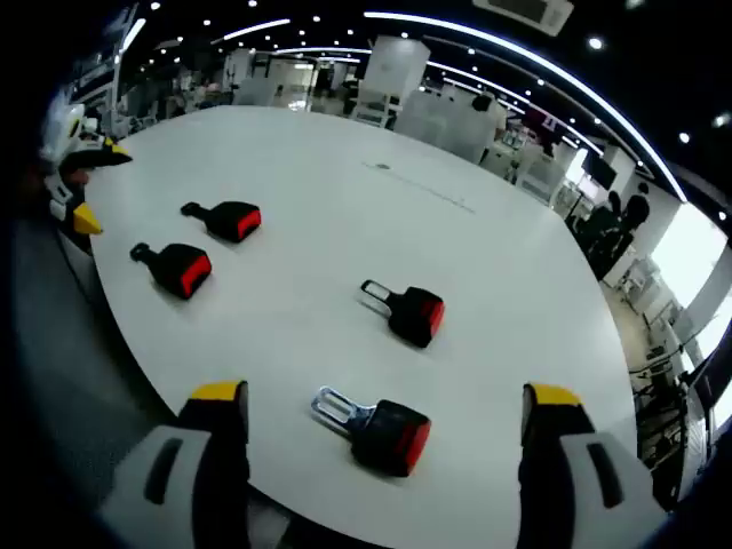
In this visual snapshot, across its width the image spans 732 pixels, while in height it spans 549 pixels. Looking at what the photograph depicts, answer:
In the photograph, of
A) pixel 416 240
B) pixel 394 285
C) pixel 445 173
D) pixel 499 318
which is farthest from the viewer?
pixel 445 173

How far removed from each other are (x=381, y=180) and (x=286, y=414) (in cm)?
56.0

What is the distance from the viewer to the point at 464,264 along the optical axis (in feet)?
1.043

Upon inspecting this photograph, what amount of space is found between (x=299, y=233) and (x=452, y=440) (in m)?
0.347

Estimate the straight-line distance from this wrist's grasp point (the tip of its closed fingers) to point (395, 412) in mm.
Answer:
38

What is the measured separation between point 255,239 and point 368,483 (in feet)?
1.146

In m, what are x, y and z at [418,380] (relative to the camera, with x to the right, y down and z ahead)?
(0.038, 0.086, 0.194)

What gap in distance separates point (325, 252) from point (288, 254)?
5.3cm

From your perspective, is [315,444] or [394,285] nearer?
[315,444]

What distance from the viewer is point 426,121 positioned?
984 millimetres

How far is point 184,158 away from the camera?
0.475m

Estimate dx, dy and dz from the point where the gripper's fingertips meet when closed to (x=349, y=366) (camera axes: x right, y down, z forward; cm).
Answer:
(-2.6, 1.4, 7.8)

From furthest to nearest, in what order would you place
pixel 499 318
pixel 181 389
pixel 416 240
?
pixel 416 240 → pixel 499 318 → pixel 181 389

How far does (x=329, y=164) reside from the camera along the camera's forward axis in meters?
0.565

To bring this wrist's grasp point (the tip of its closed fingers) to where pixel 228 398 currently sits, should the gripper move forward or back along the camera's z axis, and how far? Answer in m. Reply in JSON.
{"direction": "back", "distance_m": 0.047}

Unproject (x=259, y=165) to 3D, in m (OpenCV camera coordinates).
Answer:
(-0.279, -0.281, 0.493)

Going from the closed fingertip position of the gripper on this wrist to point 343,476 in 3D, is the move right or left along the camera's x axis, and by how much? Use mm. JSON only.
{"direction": "left", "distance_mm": 26}

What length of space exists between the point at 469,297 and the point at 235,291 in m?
0.289

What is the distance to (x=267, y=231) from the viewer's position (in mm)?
359

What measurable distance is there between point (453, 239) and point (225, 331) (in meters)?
0.343

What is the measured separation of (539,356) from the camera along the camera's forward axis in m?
0.203

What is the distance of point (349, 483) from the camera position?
126 millimetres

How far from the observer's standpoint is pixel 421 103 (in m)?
0.968

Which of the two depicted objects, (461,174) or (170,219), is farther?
(461,174)

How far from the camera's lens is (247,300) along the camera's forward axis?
0.857 ft

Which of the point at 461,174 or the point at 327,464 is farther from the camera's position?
the point at 461,174

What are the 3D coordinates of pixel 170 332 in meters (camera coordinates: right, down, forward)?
(-0.250, 0.064, 0.215)
